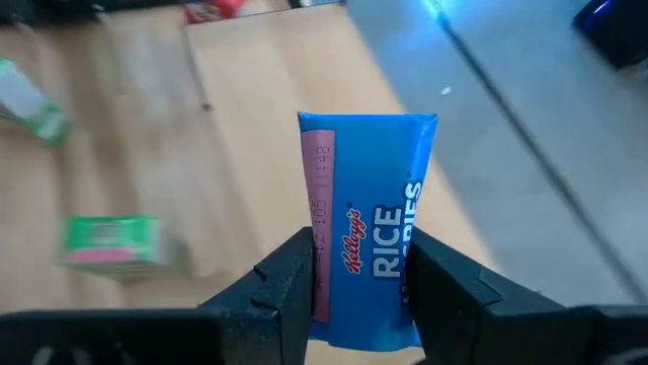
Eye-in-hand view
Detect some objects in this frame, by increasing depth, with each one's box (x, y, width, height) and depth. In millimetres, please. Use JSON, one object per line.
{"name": "green and white box", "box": [61, 216, 125, 64], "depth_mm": 283}
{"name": "green and white box", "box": [0, 58, 70, 86], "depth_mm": 374}

